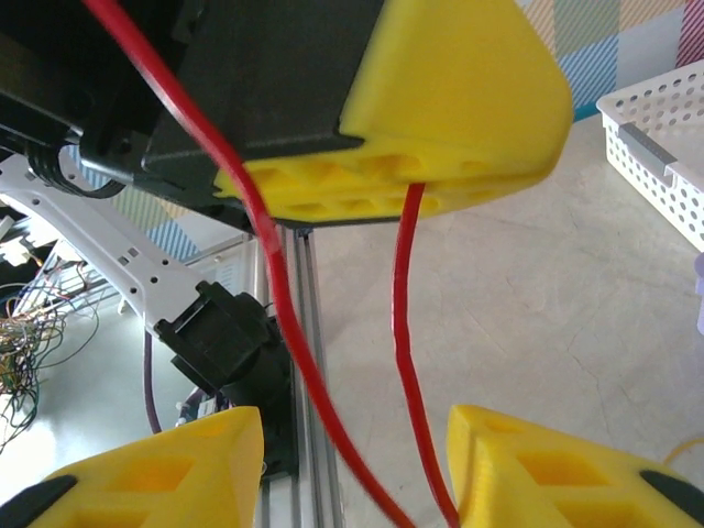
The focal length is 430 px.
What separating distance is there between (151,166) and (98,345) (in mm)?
690

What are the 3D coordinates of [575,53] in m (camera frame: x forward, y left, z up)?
(0.595, -0.318, 0.295)

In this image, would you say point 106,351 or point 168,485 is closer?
point 168,485

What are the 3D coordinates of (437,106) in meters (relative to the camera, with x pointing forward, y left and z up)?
(0.060, -0.013, 0.022)

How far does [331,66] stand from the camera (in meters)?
0.061

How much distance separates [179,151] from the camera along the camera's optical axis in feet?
0.220

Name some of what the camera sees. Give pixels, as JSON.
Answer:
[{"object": "red cable", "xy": [403, 297]}]

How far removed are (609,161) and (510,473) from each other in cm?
56.0

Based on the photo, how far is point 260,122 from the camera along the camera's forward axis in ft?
0.210

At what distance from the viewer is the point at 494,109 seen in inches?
2.52

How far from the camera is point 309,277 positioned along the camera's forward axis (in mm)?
582

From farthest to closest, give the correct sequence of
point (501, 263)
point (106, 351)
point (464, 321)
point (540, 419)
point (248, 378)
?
point (106, 351) > point (501, 263) > point (464, 321) > point (248, 378) > point (540, 419)

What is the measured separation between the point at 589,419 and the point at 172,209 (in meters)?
0.603

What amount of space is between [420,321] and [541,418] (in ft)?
0.500

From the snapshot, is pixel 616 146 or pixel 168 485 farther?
pixel 616 146

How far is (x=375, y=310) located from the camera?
496 millimetres

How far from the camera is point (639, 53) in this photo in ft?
1.994

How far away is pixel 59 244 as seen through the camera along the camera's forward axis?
0.965m
